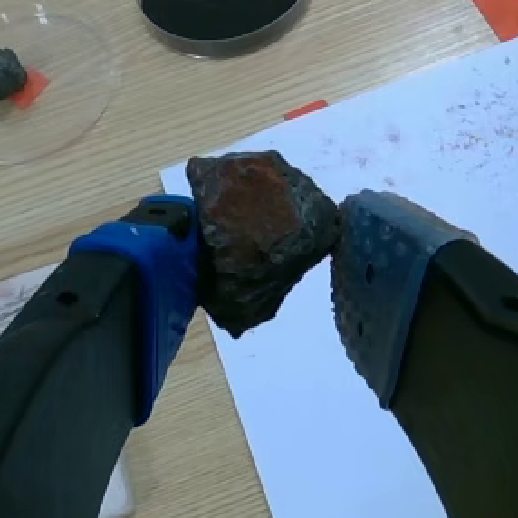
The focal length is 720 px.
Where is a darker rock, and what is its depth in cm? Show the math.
Location: (267, 220)
Edge pixels: (258, 153), (274, 314)
Size in pixels = √((274 − 258)² + (314 − 153)²) = 162 px
True size ≈ 3.0 cm
Depth = focal length × true size / size in pixels = 720 × 3.0 / 162 = 13.3 cm
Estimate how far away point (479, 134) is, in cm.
29.8
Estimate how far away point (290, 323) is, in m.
0.276
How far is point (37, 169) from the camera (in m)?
0.330
